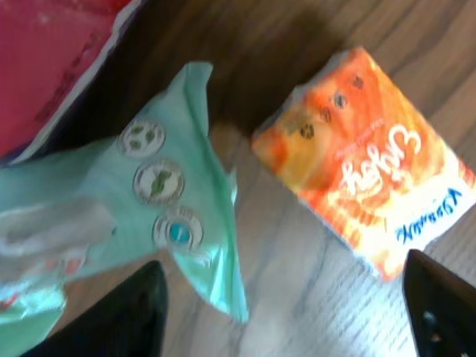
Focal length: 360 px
When handing tools across in bottom-to-top image order, which of the orange packet @ (x=349, y=145) or the green packet @ (x=66, y=214) passes over first?
Answer: The green packet
In a horizontally flipped copy of this photo, is the green packet @ (x=66, y=214) to the left or right of the orange packet @ (x=349, y=145)?
Answer: Right
With y pointing up, when moving the mouse from the orange packet @ (x=349, y=145) to the green packet @ (x=66, y=214), is the vertical offset negative or positive?
Answer: Negative
In the camera image, which one lacks the other on its right side: the orange packet @ (x=349, y=145) or the green packet @ (x=66, y=214)?
Answer: The orange packet
